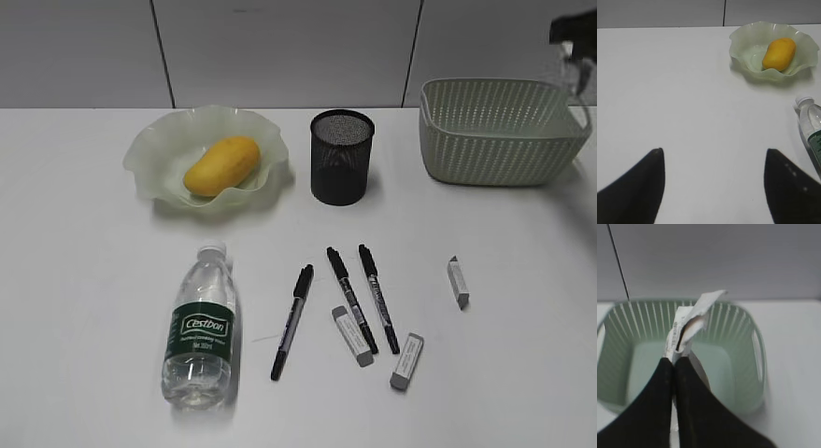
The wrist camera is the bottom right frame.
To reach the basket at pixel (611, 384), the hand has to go left.
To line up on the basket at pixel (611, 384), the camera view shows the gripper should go down.
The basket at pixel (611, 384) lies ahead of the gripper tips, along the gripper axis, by 145 millimetres.
